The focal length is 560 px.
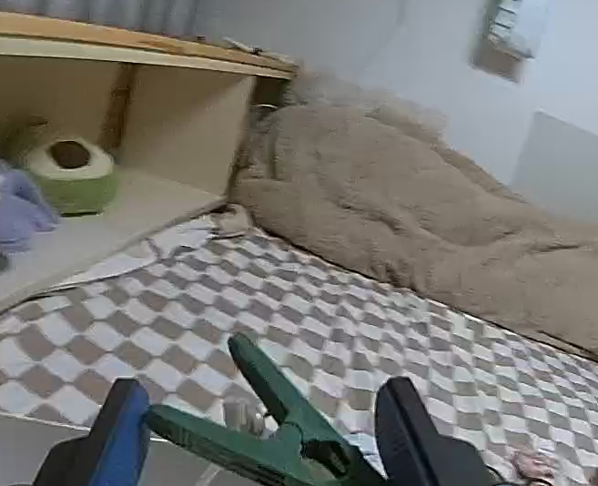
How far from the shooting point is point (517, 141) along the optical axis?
4.083 ft

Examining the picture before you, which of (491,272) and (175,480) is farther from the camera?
(491,272)

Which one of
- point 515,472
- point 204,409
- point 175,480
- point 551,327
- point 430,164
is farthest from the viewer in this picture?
point 430,164

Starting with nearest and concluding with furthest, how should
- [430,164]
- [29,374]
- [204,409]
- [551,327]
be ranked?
[29,374]
[204,409]
[551,327]
[430,164]

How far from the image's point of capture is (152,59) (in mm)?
655

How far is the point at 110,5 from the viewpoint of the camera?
3.284ft

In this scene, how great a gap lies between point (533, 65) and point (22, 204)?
112.5 cm

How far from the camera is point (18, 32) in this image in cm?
40.7

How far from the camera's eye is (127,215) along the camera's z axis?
33.37 inches

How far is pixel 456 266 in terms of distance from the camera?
40.38 inches

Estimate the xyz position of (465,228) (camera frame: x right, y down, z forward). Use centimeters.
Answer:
(32.3, -2.8, 105.4)

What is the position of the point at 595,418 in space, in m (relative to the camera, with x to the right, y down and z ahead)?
(0.465, 0.267, 0.752)

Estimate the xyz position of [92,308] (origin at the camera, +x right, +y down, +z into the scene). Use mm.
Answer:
(-235, 74, 606)

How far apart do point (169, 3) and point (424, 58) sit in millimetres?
613

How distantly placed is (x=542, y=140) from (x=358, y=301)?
67.0 centimetres

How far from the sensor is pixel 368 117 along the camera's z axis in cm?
110.9

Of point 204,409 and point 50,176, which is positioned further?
point 50,176

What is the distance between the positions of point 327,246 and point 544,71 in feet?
2.27

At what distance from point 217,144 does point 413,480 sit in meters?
1.01

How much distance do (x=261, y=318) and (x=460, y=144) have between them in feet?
2.52

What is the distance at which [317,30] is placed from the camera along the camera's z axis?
4.262 ft

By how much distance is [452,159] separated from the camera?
3.790ft
